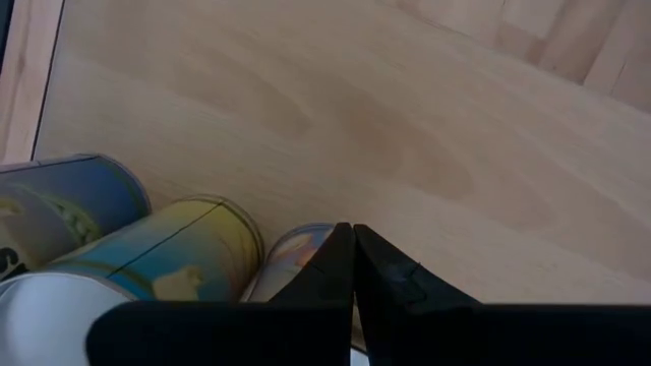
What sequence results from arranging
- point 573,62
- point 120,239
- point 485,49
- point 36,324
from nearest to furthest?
point 36,324 < point 120,239 < point 485,49 < point 573,62

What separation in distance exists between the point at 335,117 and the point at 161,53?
10.0 centimetres

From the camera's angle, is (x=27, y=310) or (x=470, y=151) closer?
(x=27, y=310)

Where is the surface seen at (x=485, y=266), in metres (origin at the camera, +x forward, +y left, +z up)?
(0.197, -0.095, -0.049)

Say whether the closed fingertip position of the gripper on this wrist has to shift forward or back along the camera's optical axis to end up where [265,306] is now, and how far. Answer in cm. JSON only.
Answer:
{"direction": "back", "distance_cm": 7.4}

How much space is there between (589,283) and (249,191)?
0.21 metres

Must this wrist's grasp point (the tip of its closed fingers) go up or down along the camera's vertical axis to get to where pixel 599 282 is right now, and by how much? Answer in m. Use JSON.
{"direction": "down", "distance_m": 0.039}

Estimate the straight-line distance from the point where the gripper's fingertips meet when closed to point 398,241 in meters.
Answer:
0.09

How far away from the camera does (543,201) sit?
187 mm

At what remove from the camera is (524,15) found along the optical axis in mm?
296

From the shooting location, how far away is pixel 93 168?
0.554ft

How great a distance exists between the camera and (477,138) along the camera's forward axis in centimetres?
18.1

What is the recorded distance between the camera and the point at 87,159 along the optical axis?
17.7cm

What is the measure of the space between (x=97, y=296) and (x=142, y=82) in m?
0.13

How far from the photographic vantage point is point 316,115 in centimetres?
18.1

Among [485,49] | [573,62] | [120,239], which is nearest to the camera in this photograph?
[120,239]

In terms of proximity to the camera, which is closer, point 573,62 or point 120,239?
point 120,239

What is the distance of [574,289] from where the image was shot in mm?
198

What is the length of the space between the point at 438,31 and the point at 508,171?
8.6 cm

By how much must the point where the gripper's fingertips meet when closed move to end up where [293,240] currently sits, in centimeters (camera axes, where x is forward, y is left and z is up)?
(6.9, 2.9, -1.0)

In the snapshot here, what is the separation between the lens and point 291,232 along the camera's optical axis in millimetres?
191

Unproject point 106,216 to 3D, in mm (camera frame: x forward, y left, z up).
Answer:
(154, 105, -14)

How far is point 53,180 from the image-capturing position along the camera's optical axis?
0.467 ft

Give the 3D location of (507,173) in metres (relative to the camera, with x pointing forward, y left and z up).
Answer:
(0.185, -0.101, 0.007)

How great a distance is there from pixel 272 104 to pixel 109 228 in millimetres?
101

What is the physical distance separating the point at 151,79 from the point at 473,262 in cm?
21.3

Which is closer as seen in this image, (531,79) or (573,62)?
(531,79)
